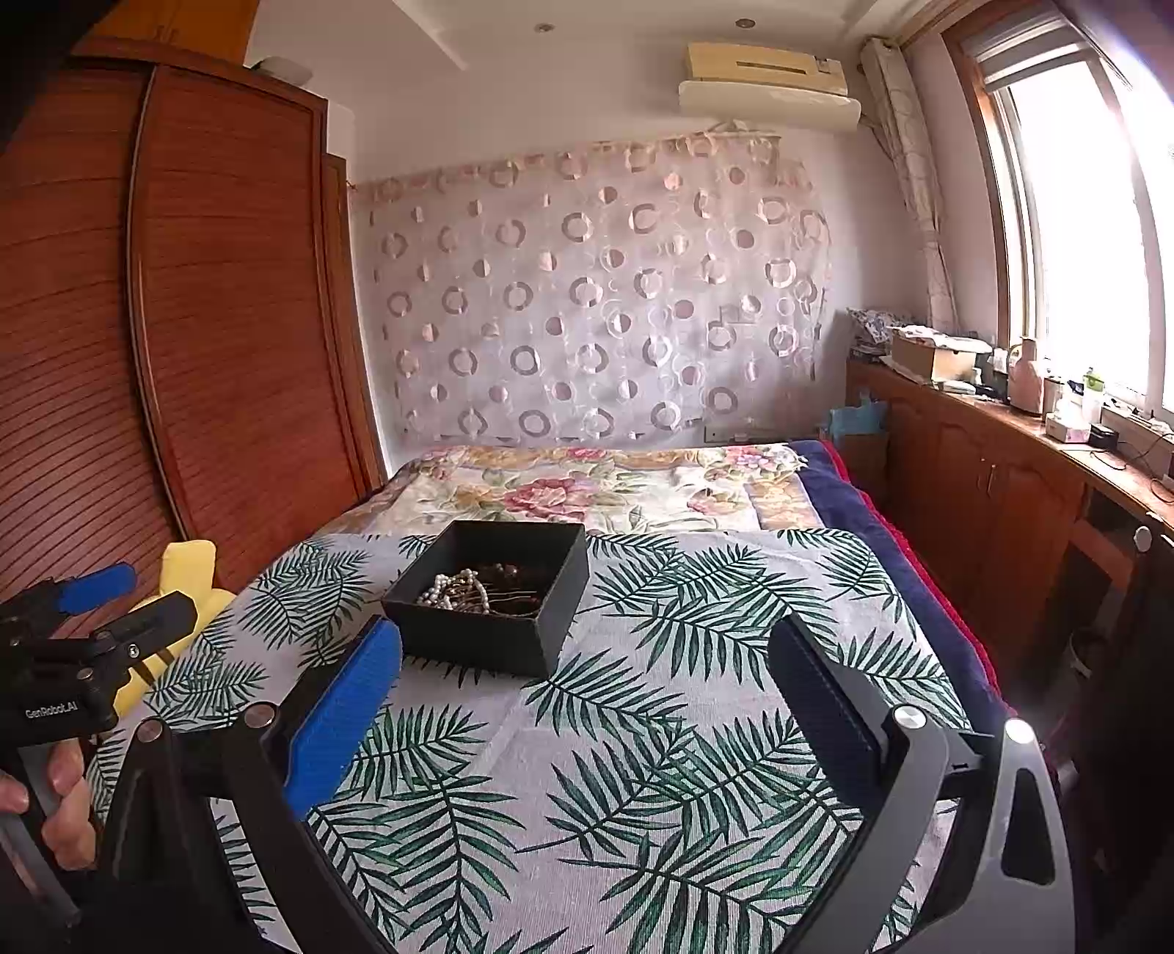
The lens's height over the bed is 24 cm.
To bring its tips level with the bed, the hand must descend 15 cm.
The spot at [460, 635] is 4 cm above the bed.
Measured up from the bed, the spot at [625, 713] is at 0 cm.
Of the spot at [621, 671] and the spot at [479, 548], the spot at [479, 548] is higher.
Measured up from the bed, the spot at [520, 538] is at 4 cm.
